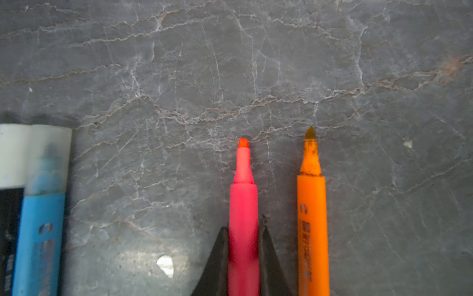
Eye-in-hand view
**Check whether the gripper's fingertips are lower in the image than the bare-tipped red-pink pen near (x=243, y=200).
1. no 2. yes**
2. yes

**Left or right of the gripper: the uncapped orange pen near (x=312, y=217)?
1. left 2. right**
2. right

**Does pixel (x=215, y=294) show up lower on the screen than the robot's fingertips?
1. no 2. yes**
2. yes

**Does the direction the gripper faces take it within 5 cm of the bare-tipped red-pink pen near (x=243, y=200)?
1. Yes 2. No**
1. Yes

